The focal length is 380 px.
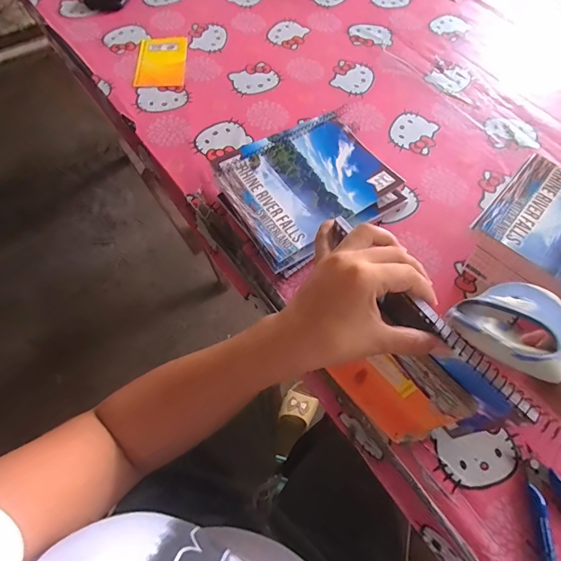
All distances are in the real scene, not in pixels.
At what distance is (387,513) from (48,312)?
1.34 m

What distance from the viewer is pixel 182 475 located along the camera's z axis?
46.0 cm

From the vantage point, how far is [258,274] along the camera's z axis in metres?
0.46

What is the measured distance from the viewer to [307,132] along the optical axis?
0.51 metres

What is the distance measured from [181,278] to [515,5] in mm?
1342

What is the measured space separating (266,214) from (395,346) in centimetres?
25.0

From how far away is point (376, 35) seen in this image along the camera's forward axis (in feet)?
2.23

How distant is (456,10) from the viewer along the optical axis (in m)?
0.72

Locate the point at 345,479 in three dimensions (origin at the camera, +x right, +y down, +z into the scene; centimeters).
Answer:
(9.4, 28.0, 56.2)

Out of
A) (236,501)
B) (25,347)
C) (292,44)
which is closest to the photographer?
(236,501)

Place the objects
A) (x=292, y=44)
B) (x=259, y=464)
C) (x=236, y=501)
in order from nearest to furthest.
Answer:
1. (x=236, y=501)
2. (x=259, y=464)
3. (x=292, y=44)

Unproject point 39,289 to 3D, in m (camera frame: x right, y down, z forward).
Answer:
(-0.854, 0.027, 1.427)

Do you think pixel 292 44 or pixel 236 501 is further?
pixel 292 44

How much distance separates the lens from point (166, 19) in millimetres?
706

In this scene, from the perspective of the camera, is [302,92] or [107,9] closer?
[302,92]

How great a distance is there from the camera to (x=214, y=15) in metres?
0.71

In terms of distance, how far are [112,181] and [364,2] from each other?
124.9 centimetres

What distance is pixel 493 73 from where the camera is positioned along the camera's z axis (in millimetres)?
635

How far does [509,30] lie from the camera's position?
69.2cm

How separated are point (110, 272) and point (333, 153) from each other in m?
1.24

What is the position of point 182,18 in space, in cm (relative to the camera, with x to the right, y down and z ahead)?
(-18.6, -50.1, 70.9)

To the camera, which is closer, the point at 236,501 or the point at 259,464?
the point at 236,501

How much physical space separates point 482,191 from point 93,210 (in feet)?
4.79
